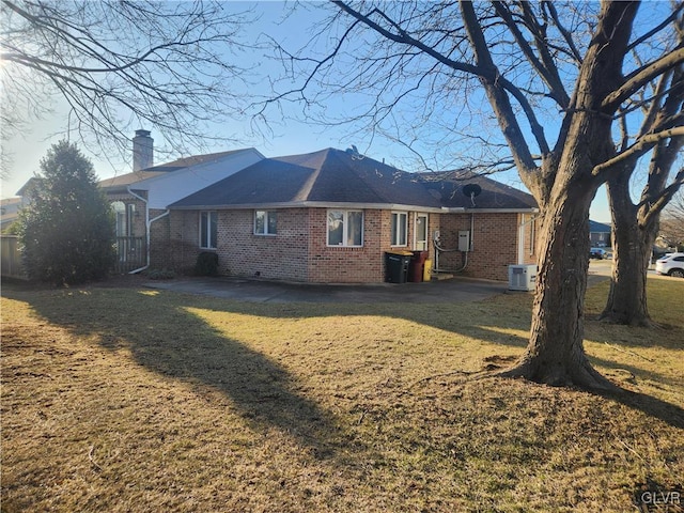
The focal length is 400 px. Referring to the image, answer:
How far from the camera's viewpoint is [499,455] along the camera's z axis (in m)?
3.12

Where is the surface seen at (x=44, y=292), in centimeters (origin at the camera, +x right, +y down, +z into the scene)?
(-826, 99, 1120)

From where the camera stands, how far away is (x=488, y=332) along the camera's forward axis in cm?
694

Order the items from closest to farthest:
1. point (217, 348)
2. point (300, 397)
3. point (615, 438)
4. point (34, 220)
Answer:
point (615, 438), point (300, 397), point (217, 348), point (34, 220)

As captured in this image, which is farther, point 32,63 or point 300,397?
point 32,63

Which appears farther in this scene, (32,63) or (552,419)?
(32,63)

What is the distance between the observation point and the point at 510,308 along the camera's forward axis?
966 centimetres

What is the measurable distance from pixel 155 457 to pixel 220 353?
2.68 m

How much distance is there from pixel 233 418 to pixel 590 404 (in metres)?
3.38

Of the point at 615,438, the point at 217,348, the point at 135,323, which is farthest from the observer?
the point at 135,323

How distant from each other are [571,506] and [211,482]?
7.69 ft

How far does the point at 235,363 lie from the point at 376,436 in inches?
95.8

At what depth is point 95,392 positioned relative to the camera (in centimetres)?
412

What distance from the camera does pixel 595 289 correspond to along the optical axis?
14164 mm

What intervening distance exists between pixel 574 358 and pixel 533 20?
4362 millimetres

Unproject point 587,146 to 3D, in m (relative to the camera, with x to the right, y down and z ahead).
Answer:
(2.55, -1.14, 4.19)

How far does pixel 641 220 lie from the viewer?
8.17 meters

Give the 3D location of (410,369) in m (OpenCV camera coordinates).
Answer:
(0.83, 1.36, 4.88)

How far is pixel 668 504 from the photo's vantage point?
8.61ft

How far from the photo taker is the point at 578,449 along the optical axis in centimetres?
322

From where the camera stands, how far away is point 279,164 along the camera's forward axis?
1975 cm

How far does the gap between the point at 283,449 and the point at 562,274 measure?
11.0 feet
